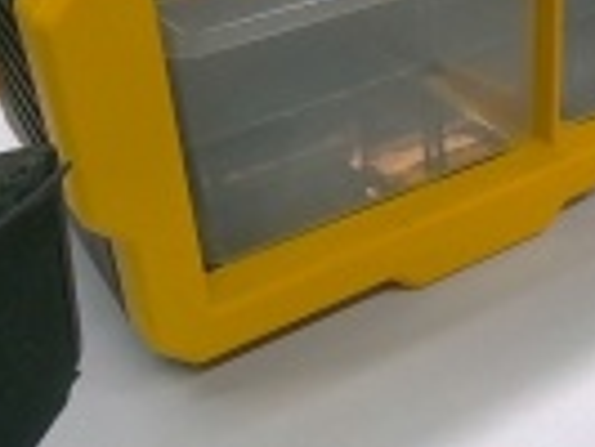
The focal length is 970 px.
In camera coordinates, the spot at (6, 324) has a depth of 8.4 centimetres.
In this photo, of the spot at (73, 29) and the spot at (592, 51), the more distant one is the spot at (592, 51).
From the viewpoint, the spot at (257, 100) is farther than the spot at (46, 172) by approximately 15.8 centimetres.
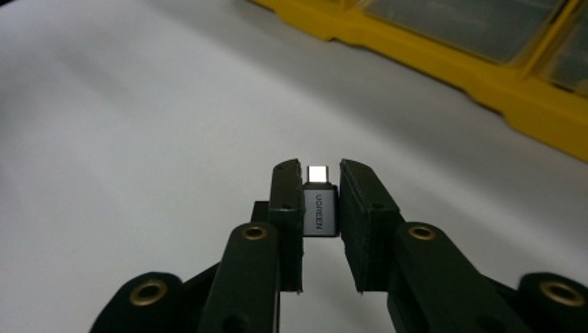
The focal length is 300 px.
In camera coordinates, the spot at (330, 99) has a depth of 20.3 centimetres.
In this photo, of the spot at (470, 254) and the spot at (237, 233), the more distant one is the spot at (470, 254).
From the viewpoint, the spot at (153, 185) is farther than the spot at (326, 215) by approximately 8.6 centimetres.
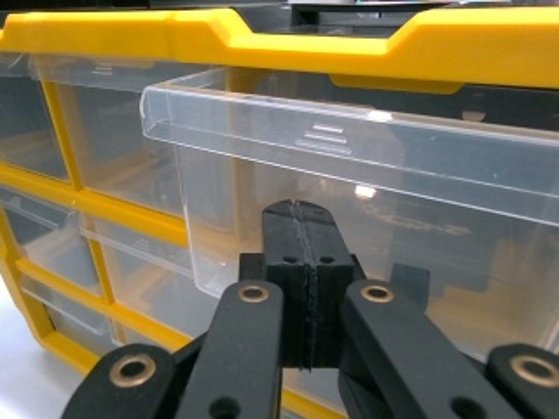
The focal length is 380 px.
In camera coordinates, the spot at (70, 20) has a depth of 16.3 centimetres.
In this photo, of the spot at (35, 32) and the spot at (28, 320), the more distant one is the spot at (28, 320).
